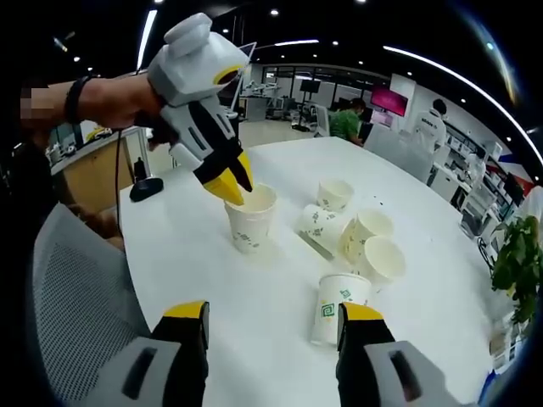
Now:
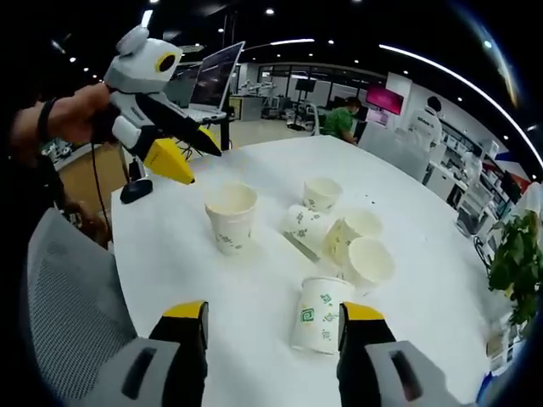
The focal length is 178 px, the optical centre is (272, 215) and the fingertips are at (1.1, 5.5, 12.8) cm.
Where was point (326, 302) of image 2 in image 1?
[346, 297]
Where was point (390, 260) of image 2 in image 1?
[402, 258]
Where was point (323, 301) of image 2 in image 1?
[343, 296]
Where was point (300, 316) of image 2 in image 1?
[321, 312]
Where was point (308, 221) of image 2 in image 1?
[324, 221]
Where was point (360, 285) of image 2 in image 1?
[375, 281]
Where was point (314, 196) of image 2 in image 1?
[328, 196]
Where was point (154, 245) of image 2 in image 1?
[167, 243]
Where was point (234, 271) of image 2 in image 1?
[252, 269]
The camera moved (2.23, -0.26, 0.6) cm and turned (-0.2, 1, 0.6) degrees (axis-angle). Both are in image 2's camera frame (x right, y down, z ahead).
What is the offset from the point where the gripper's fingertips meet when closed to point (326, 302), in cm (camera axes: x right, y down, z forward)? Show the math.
In image 1: (346, 297)
Lens distortion: too large to triangulate
Estimated depth: about 16.7 cm
Right of the camera: about 5.7 cm
Down from the camera: about 9.3 cm
Offset = (right, down, depth) - fingertips = (5.7, 9.3, 16.7) - (1.1, 5.5, 12.8) = (4.6, 3.8, 3.9) cm
Between the fingers? no
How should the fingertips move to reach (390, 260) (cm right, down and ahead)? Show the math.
In image 1: (402, 258)
Lens distortion: too large to triangulate
Estimated depth: about 19.4 cm
Right of the camera: about 15.7 cm
Down from the camera: about 6.1 cm
Offset = (right, down, depth) - fingertips = (15.7, 6.1, 19.4) - (1.1, 5.5, 12.8) = (14.6, 0.6, 6.6) cm
Between the fingers? no
